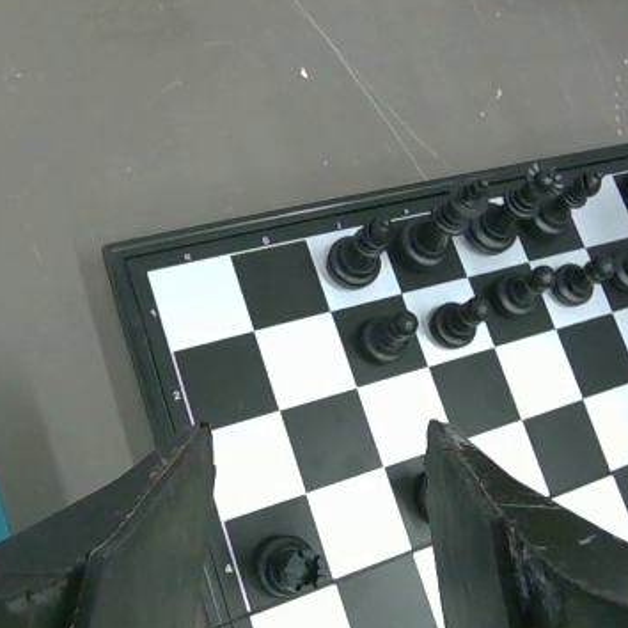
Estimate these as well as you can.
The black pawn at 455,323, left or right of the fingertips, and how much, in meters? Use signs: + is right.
0.060
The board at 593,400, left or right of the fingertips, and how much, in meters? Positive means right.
0.131
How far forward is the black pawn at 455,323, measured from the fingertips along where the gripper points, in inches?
4.9
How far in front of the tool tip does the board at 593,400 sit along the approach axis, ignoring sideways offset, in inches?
4.5
